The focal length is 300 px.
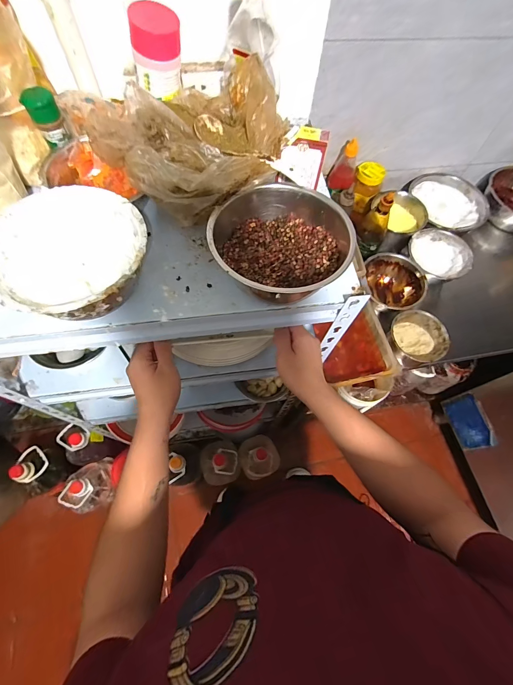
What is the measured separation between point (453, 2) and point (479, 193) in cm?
51.3

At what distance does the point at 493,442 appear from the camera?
1144mm

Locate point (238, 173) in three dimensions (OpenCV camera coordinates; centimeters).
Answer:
(-2.1, -20.2, 36.6)

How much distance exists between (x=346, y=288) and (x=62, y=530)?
1.577 m

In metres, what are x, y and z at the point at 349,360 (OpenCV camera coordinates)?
(0.224, 0.043, 0.738)

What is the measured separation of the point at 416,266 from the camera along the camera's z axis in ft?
2.677

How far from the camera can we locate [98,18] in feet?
1.448

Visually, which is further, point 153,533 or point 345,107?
point 345,107

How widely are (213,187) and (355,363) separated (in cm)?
52.6

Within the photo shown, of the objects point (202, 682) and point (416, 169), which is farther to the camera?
point (416, 169)

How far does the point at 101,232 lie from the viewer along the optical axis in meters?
0.373

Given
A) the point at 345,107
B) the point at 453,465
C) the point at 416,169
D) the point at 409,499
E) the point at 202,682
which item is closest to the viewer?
the point at 202,682

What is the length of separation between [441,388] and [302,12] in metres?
1.385

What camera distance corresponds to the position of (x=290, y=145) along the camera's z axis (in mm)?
376

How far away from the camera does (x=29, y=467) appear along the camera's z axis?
3.590 ft

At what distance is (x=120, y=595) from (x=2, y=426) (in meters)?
1.410

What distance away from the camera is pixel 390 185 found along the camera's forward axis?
0.969 metres

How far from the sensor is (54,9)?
397 millimetres

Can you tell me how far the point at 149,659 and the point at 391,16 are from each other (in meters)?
1.035

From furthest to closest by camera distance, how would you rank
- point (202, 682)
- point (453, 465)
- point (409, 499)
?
point (453, 465) → point (409, 499) → point (202, 682)

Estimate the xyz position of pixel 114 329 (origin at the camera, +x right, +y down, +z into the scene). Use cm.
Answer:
(-17.9, -1.7, 38.4)

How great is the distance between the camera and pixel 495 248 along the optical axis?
1049mm

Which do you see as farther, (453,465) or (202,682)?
(453,465)
